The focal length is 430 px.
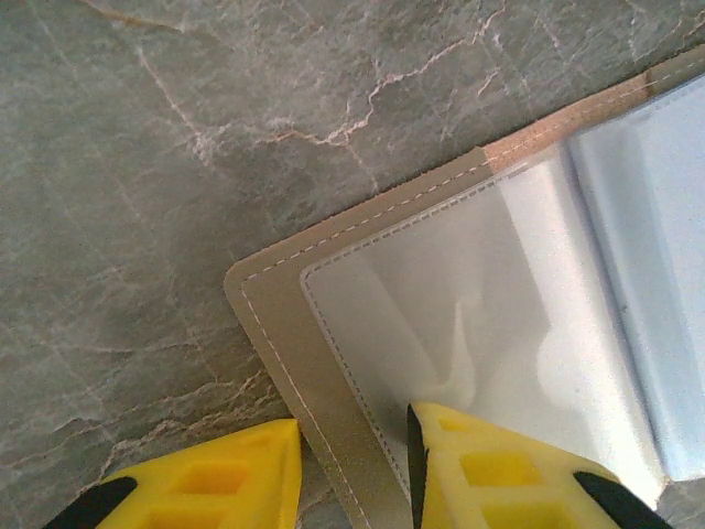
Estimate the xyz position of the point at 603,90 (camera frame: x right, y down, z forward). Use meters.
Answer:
(0.058, -0.040, 0.097)

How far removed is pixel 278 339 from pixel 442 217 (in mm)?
43

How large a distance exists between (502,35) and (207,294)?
81mm

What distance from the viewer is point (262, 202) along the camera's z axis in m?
0.084

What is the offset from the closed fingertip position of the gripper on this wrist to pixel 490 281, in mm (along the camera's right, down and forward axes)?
(31, -31, 2)

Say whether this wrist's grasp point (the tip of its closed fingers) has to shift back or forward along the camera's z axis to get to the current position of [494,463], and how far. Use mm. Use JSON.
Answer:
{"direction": "back", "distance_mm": 22}

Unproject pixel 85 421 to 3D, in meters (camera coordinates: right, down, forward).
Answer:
(-0.051, 0.030, 0.084)

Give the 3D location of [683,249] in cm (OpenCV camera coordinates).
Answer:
(8.0, -0.4, 10.2)

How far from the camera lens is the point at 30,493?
0.084 m

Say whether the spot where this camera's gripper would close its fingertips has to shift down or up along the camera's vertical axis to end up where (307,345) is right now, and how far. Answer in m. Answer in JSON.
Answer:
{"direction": "up", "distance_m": 0.018}

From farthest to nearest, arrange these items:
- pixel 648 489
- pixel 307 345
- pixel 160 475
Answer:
pixel 648 489
pixel 307 345
pixel 160 475

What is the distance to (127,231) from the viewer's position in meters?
0.080

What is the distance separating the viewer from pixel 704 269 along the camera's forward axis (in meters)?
0.104

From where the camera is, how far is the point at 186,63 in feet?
0.254

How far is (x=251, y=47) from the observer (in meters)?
0.079

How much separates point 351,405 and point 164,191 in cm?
5.8

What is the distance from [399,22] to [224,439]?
3.36 inches

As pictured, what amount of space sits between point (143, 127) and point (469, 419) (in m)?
0.080

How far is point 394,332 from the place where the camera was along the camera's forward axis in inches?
3.75

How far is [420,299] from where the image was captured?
0.312ft

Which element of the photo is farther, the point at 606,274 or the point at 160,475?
the point at 606,274

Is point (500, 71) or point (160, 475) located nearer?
point (160, 475)

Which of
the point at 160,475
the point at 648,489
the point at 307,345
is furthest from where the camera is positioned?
the point at 648,489

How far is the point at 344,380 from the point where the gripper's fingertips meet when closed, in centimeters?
1.0

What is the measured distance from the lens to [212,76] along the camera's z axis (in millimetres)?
79

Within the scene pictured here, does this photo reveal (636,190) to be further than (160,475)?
Yes

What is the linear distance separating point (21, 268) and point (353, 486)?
8.1 centimetres
